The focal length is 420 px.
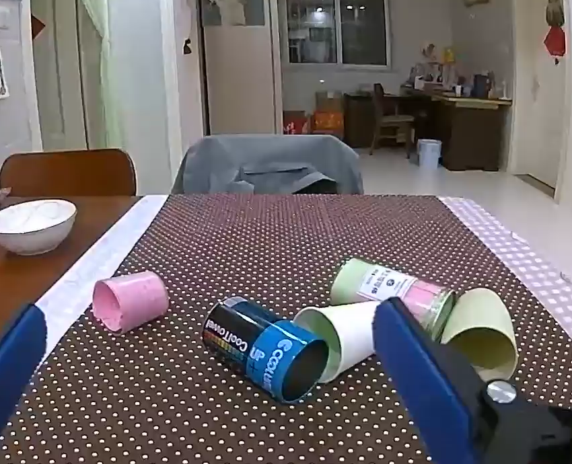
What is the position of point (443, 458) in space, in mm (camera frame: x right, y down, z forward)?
(36, 49, 75)

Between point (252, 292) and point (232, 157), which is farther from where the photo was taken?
point (232, 157)

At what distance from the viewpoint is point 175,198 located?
0.876 meters

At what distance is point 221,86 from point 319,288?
363.4 centimetres

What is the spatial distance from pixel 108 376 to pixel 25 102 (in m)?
1.440

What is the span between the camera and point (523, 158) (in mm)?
3695

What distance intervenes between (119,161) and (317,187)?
1.767 ft

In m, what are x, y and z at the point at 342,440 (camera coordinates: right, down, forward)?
(0.054, 0.176, 0.316)

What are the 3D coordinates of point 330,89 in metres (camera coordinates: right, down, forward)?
(0.605, -1.770, 4.974)

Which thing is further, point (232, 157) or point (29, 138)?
point (29, 138)

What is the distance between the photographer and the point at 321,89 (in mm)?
4972

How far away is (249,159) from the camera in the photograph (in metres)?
1.126

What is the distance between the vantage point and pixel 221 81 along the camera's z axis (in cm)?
377.8

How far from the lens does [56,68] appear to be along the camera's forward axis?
2033 millimetres

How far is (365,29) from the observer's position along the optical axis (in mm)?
4685

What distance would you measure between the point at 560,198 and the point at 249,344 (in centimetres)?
355.7

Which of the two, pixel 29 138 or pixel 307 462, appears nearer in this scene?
pixel 307 462

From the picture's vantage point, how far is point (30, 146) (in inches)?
55.58

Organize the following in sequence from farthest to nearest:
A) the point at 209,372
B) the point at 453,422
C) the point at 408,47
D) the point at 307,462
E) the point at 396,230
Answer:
the point at 408,47
the point at 396,230
the point at 209,372
the point at 307,462
the point at 453,422

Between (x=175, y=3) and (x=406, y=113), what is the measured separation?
3.100 metres

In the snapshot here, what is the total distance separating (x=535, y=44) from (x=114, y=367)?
4348 mm

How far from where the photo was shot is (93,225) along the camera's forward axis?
73.0 cm

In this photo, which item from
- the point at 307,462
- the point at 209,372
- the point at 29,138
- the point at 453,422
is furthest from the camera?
the point at 29,138
